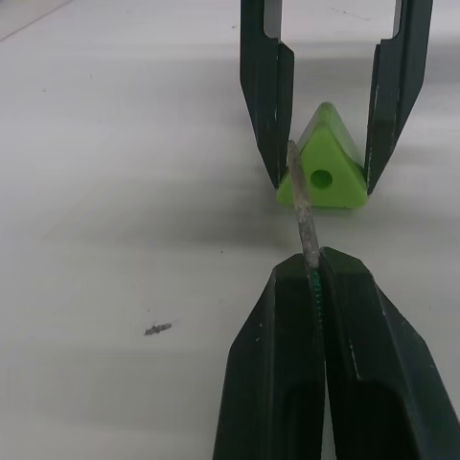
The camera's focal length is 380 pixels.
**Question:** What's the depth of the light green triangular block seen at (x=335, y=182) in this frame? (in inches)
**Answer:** 5.1

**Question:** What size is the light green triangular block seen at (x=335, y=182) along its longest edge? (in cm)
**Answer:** 3.7

